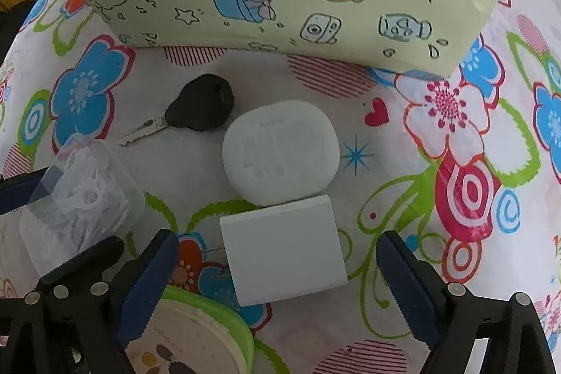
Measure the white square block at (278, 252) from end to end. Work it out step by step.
Real span ≈ 4.4 cm
Opposite edges: (228, 263), (339, 240)
Span in the image = √((339 - 228)² + (263 - 240)²) = 113 px
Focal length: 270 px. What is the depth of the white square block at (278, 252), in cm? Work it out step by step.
Distance from the camera = focal length × real span / span in the image = 270 × 4.4 / 113 = 10.5 cm
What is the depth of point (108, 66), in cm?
15.0
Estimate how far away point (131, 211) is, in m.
0.12
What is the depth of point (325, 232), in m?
0.10
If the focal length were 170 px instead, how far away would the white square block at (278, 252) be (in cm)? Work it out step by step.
Distance from the camera = focal length × real span / span in the image = 170 × 4.4 / 113 = 6.6 cm
